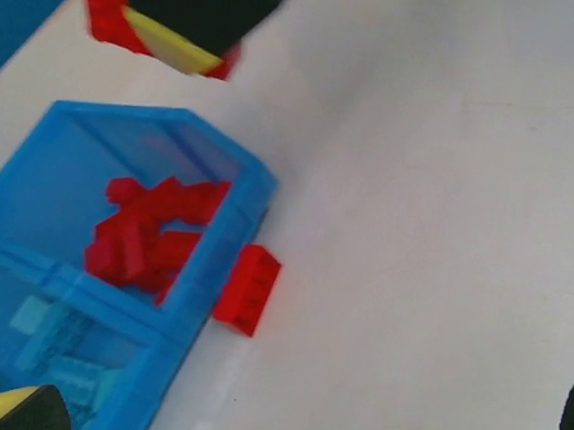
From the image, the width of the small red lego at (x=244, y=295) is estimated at 3.4 centimeters.
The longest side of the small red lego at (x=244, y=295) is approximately 6.2 centimeters.
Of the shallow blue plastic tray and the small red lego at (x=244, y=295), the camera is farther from the shallow blue plastic tray.
